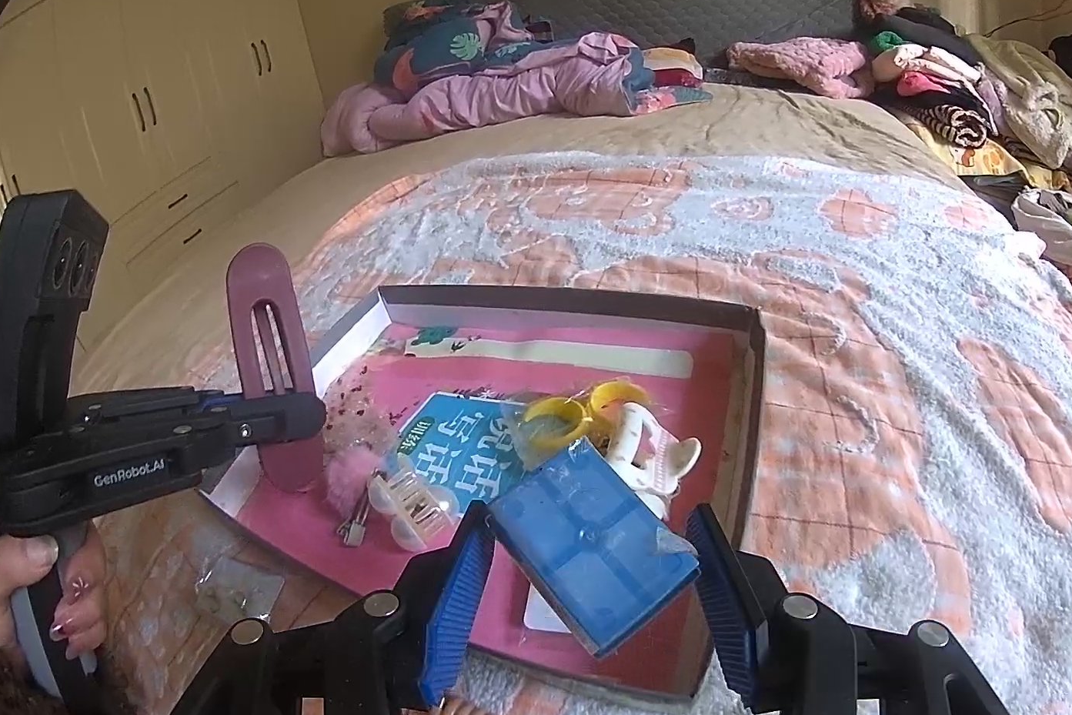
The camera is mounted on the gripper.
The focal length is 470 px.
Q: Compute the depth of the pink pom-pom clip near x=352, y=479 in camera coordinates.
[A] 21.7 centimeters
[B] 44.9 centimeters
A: A
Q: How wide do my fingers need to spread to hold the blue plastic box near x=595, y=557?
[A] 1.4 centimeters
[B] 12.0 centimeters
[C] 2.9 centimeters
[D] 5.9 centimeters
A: C
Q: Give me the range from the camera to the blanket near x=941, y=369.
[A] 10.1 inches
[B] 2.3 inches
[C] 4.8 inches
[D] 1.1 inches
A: A
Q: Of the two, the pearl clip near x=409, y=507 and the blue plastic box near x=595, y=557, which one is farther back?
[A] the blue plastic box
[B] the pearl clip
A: B
